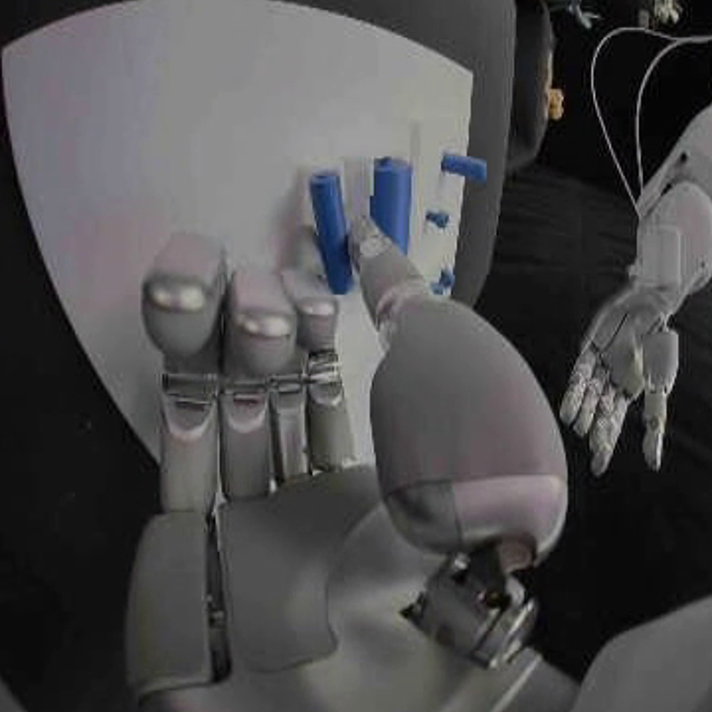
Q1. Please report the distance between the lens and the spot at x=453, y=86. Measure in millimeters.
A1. 194 millimeters

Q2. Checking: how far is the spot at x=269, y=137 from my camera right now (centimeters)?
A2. 9.3 centimeters

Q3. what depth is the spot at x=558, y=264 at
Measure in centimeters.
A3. 124.2 centimeters

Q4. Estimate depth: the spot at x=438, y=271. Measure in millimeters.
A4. 301 millimeters

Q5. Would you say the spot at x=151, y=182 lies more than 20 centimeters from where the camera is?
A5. no

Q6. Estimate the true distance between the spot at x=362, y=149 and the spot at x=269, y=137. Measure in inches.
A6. 2.5 inches

